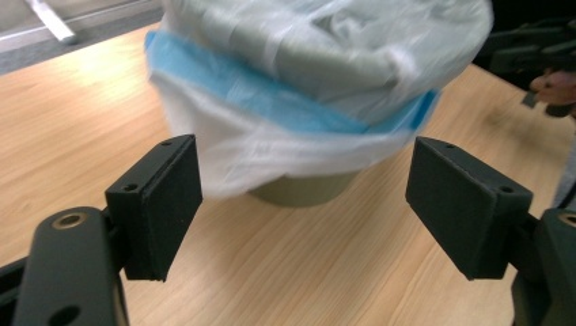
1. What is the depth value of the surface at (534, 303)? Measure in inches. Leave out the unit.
2.5
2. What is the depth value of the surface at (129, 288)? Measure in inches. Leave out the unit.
9.7
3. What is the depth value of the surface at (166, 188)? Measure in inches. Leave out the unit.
3.2
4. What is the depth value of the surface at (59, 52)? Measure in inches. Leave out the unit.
51.9
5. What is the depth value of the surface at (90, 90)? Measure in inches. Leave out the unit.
14.7
